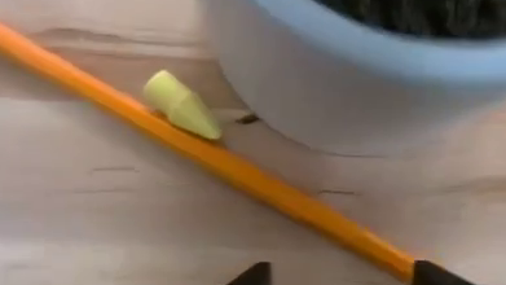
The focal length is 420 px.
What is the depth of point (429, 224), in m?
0.13
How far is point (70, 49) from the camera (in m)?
0.13
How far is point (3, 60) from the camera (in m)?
0.12
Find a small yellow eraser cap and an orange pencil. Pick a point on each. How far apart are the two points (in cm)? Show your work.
Small yellow eraser cap: pixel (183, 105), depth ≈ 12.4 cm
Orange pencil: pixel (184, 141), depth ≈ 12.4 cm
Offset across the image ≈ 1.1 cm
Depth offset = 12.4 − 12.4 = 0.0 cm
Straight-line distance = √(offset across the image² + depth offset²) = √(1.1² + 0.0²) = 1.1 cm
